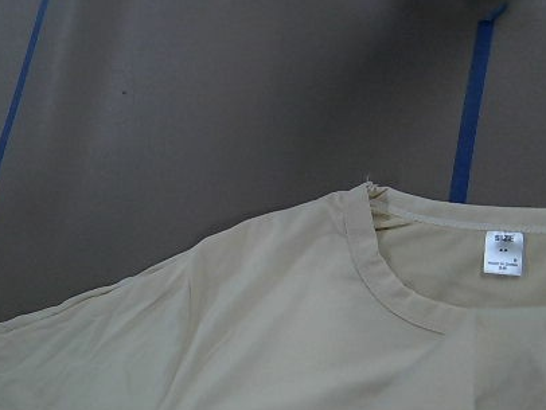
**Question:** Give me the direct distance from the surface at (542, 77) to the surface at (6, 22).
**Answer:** My estimate is 47.6 centimetres.

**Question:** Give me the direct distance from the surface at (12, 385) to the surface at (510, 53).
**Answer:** My estimate is 43.0 centimetres.

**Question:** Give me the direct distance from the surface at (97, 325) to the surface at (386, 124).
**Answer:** My estimate is 25.6 centimetres.

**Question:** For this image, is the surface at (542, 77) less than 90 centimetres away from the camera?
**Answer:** Yes.

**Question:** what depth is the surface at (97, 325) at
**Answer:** Roughly 45.9 centimetres.

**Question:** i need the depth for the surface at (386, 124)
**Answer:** Maybe 42.1 centimetres.

